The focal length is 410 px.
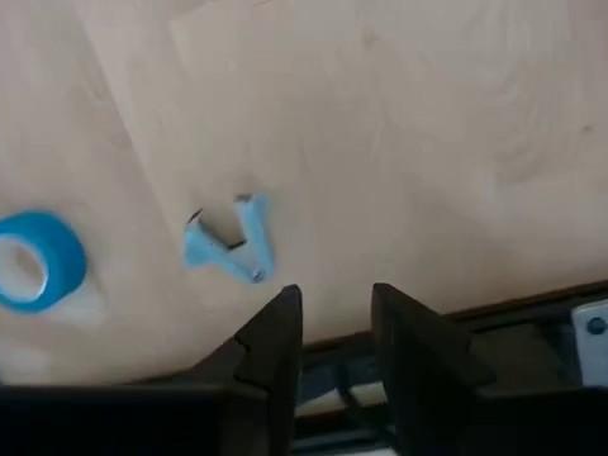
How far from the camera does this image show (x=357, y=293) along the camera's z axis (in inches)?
9.67

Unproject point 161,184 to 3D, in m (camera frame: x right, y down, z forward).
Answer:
(-0.085, -0.026, 0.243)

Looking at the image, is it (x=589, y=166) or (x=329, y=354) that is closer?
(x=589, y=166)

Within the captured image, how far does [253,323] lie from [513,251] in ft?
0.630

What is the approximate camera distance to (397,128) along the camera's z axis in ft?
0.709

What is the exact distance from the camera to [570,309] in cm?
20.8

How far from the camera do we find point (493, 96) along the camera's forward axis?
0.206m

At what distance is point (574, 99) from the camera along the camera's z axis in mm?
201

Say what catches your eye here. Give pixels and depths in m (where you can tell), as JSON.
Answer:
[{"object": "black frame rail", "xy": [497, 342]}, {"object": "blue roll", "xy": [28, 259], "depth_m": 0.243}, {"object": "blue staple remover", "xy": [257, 237], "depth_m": 0.227}]

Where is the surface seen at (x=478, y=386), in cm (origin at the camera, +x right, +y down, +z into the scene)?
(2.4, 2.2, 5.7)

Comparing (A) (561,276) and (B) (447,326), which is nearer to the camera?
(B) (447,326)

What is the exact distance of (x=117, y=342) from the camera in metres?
0.281

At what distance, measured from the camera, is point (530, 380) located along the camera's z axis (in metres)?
0.059

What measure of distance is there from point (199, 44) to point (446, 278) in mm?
187

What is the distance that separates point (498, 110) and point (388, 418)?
179 mm

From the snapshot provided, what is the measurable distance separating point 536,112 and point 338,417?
0.658ft

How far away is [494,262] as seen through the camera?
0.229 metres
